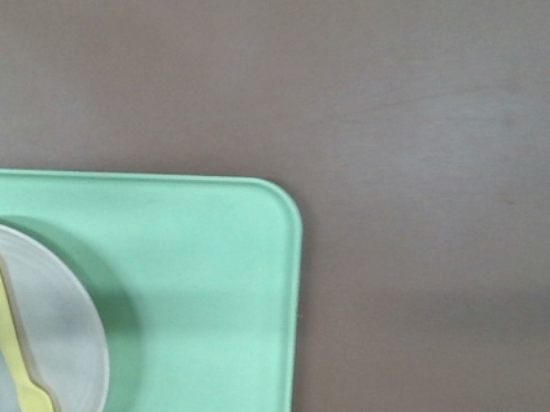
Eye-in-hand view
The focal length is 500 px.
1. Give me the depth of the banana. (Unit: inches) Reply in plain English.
The camera can't see the banana from here.
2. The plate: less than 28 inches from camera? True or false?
true
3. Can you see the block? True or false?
false
